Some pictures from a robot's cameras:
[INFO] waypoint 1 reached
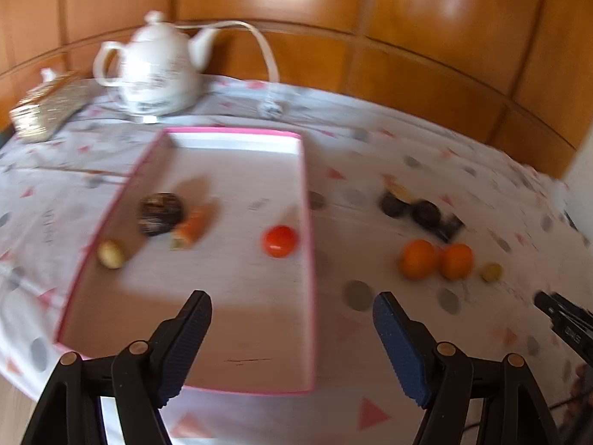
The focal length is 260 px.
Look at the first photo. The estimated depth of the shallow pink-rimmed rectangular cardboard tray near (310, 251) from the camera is 8 inches.
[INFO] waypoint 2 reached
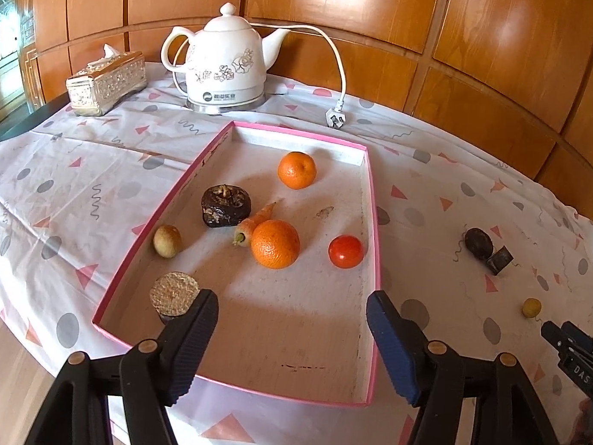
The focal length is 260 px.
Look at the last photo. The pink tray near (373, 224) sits 9 inches from the camera.
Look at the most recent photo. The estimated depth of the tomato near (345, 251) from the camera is 8 inches.
